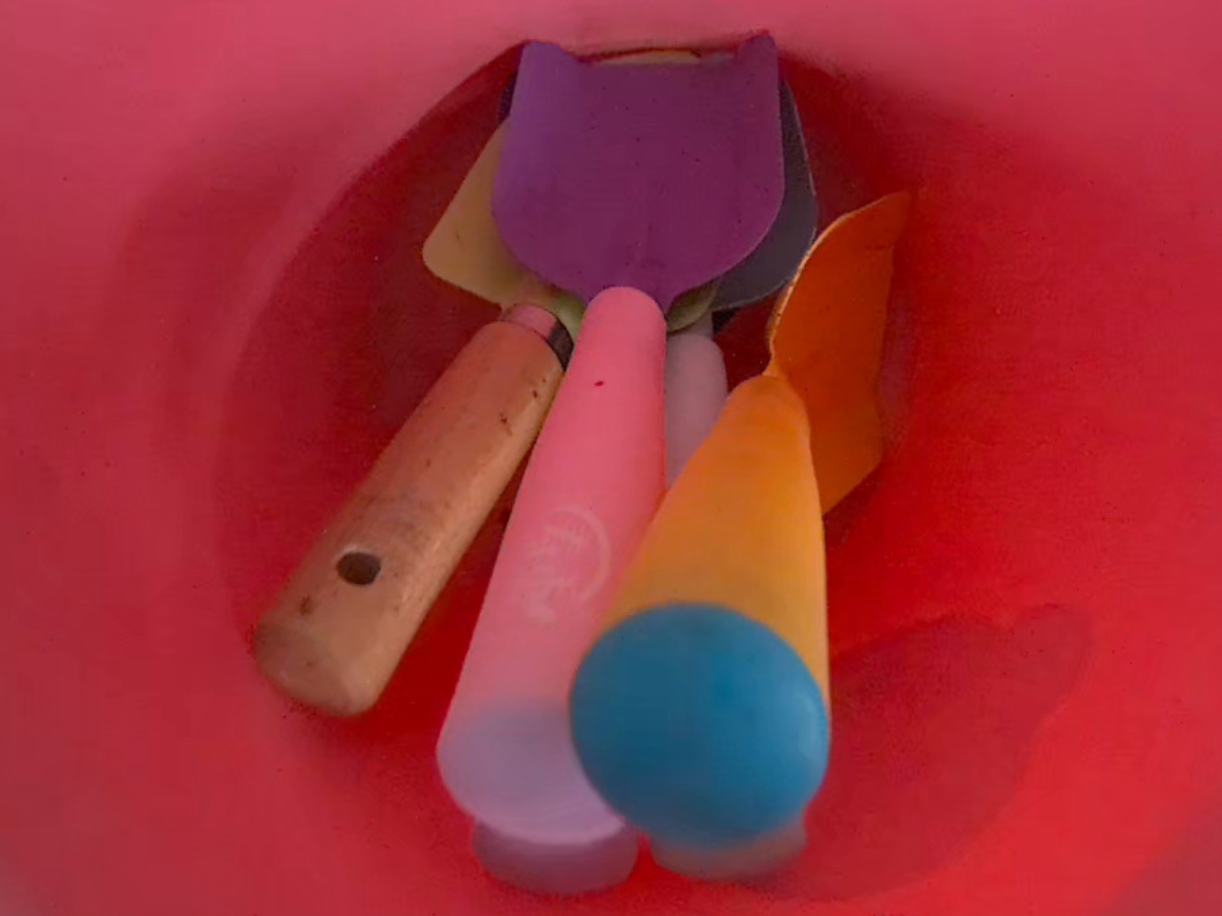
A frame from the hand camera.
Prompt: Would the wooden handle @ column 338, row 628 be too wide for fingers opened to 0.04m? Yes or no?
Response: no

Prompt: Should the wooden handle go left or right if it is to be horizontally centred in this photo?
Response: right

